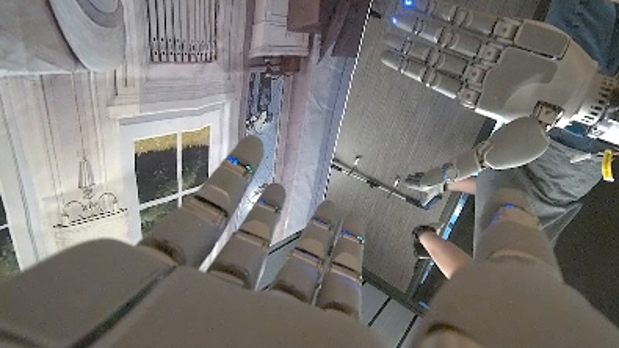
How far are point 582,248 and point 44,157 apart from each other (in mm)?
2022

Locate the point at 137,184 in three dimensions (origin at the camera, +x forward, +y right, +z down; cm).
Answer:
(71.9, -33.2, 2.3)

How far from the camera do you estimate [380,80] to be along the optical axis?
1865 millimetres

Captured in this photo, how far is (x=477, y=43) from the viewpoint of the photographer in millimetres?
367

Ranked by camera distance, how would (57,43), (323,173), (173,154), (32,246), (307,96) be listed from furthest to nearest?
(323,173) > (307,96) > (173,154) > (32,246) > (57,43)

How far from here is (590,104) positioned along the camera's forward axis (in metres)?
0.328

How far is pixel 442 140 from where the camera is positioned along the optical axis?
1.794 m

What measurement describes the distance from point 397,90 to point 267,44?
3.747 ft

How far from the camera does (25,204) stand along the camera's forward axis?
0.582 meters

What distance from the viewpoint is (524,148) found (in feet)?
1.125

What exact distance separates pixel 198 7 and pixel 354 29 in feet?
1.811

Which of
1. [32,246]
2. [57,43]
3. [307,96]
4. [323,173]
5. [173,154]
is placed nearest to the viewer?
[57,43]

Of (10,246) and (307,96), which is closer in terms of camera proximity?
(10,246)

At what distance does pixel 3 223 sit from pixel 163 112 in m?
0.292

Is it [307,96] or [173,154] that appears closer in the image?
[173,154]

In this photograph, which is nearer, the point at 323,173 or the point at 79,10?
the point at 79,10

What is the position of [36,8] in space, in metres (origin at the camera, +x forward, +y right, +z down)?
(0.516, -0.352, -0.196)

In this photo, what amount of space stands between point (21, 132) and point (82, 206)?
0.151 meters

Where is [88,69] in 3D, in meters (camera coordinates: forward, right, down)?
(0.586, -0.333, -0.143)

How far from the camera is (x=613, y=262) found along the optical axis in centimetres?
150.5

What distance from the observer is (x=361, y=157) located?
2.012 metres

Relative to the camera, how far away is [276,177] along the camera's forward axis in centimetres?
105.3

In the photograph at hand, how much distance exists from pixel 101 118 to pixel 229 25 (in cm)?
29.6
